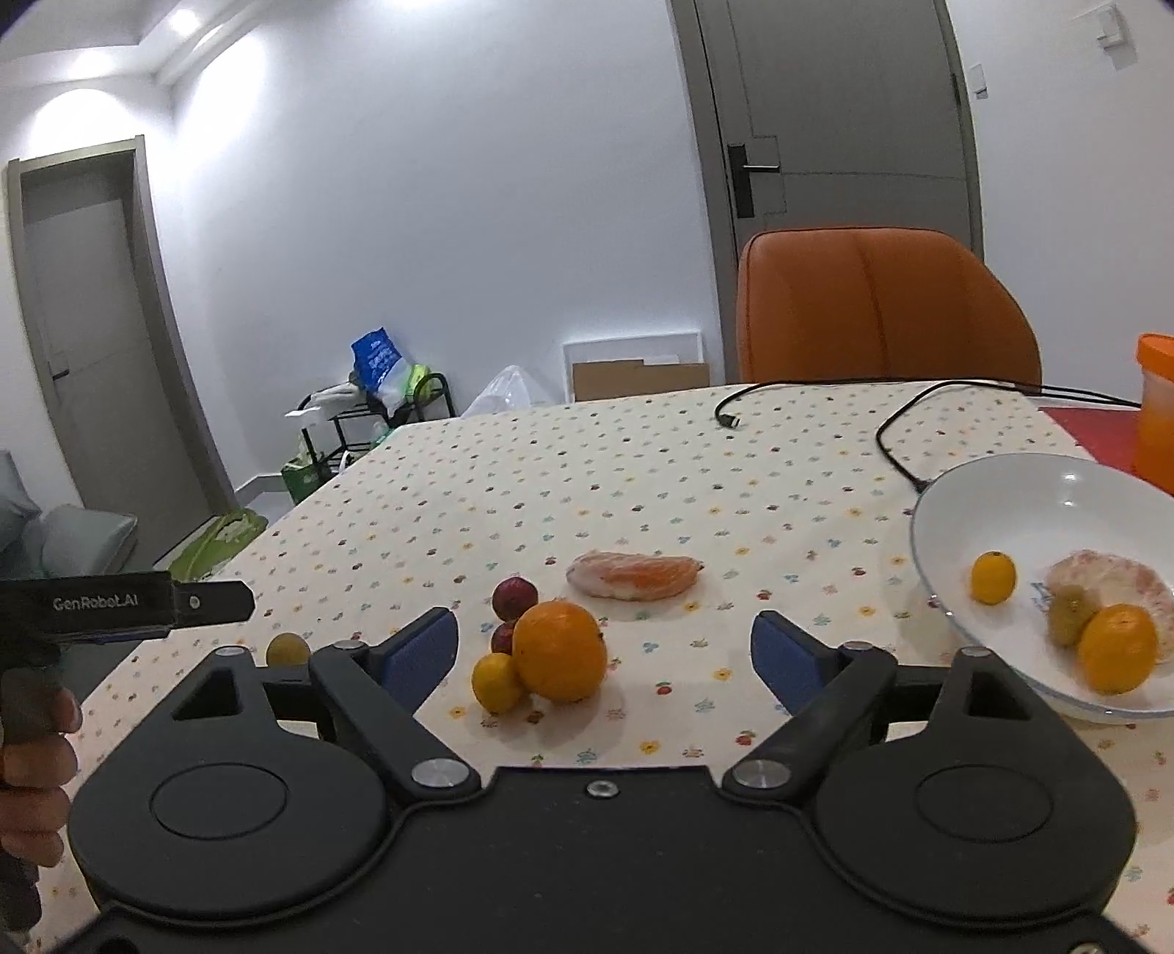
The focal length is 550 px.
If this photo were mirrored horizontally, would the peeled pale fruit at x=637, y=577 appear to the left or right of the small orange fruit at x=992, y=574?
Answer:
right
If the picture were rotated 270 degrees clockwise, would the peeled pale fruit at x=637, y=577 appear above or below the small orange fruit at x=992, y=574?
Answer:
below
